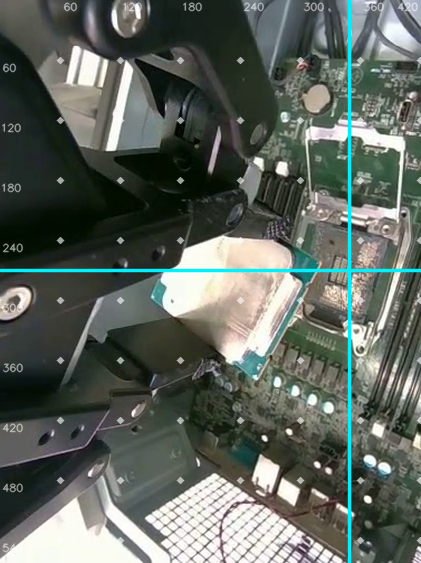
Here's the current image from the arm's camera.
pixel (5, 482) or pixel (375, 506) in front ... Pixel (5, 482).
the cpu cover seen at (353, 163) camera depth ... 30.2 cm.
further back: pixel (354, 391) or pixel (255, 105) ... Pixel (354, 391).
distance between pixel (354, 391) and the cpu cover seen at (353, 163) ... 15.6 cm.
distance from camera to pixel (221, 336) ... 14.9 cm.
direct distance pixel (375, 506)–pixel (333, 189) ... 21.4 cm.
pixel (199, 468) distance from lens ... 32.8 cm.
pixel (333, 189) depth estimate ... 31.1 cm.
